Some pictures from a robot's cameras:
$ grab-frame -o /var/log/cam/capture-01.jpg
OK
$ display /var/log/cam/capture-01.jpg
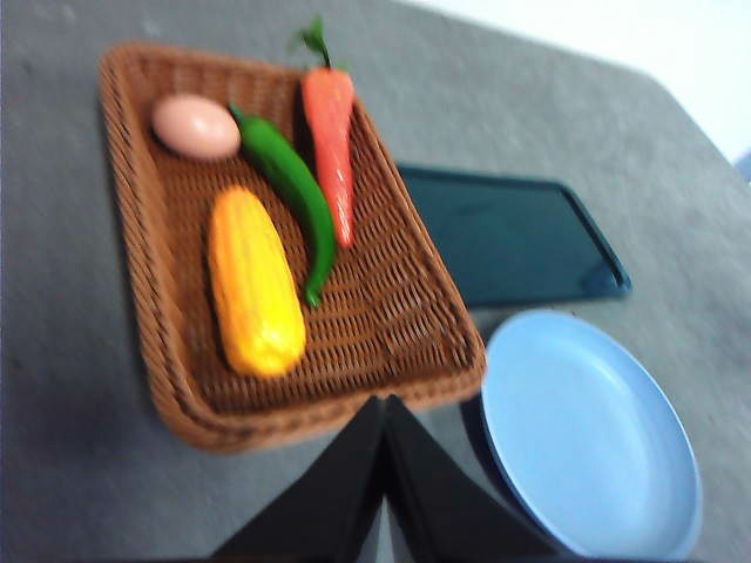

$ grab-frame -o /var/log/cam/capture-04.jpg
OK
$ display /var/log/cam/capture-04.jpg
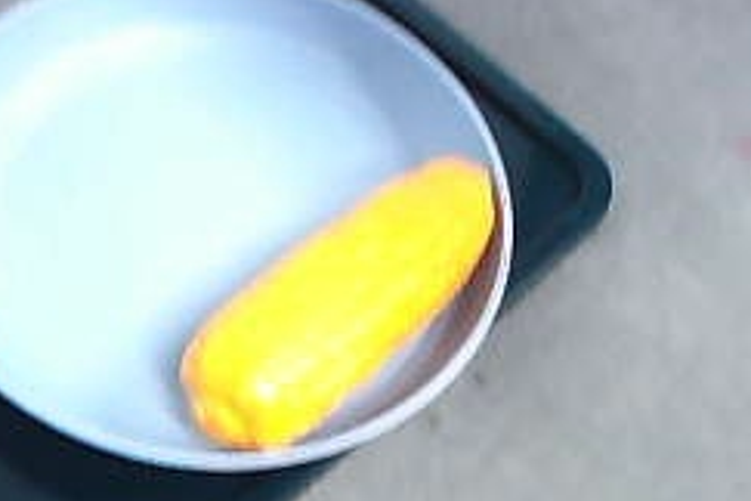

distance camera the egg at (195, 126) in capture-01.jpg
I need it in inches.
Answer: 15.3
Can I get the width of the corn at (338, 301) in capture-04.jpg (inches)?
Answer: 2.0
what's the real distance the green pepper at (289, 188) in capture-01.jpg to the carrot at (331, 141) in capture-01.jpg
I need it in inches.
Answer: 2.1
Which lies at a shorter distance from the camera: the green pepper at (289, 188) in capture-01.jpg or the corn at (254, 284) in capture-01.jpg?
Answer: corn
